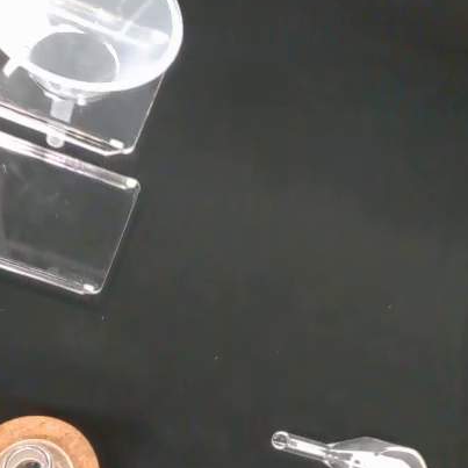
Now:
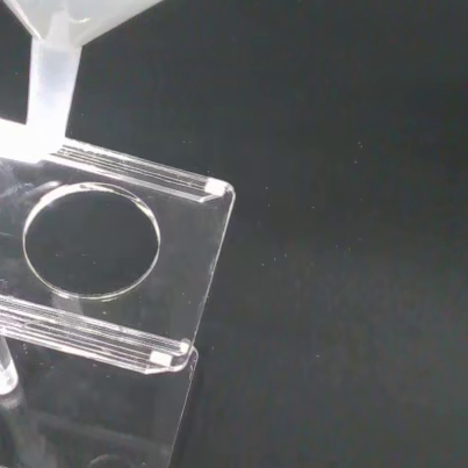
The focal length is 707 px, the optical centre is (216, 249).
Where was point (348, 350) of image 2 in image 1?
[256, 196]
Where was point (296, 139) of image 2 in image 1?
[235, 28]
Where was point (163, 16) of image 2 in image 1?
out of view
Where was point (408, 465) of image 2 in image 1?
[288, 279]
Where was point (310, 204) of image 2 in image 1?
[240, 83]
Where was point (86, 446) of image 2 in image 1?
[49, 243]
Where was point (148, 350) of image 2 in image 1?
[107, 139]
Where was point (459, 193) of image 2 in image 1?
[359, 86]
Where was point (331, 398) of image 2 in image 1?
[238, 229]
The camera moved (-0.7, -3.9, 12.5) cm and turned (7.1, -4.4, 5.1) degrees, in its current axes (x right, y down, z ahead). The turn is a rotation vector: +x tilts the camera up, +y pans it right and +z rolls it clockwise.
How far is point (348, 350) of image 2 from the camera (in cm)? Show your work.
Match in image 1: (256, 196)
Lens distortion: small
Corrected for the turn = (256, 196) rotated by (-7.1, 4.4, -5.1) degrees = (310, 278)
Disparity in y = 278 - 350 = -72 px
Pixels from centre = 278 - 249 = 29 px
Depth = (focal length * move down - pixels from centre * move ahead) / disparity = (707 * (-3.9) - 29 * 12.5) / (-72) = (-2757.3 - 362.5) / (-72) = -3119.8 / (-72) = 43.3 cm
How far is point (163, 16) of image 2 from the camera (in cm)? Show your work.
Match in image 1: out of view, so can't triangulate
Depth ~ 56.1 cm
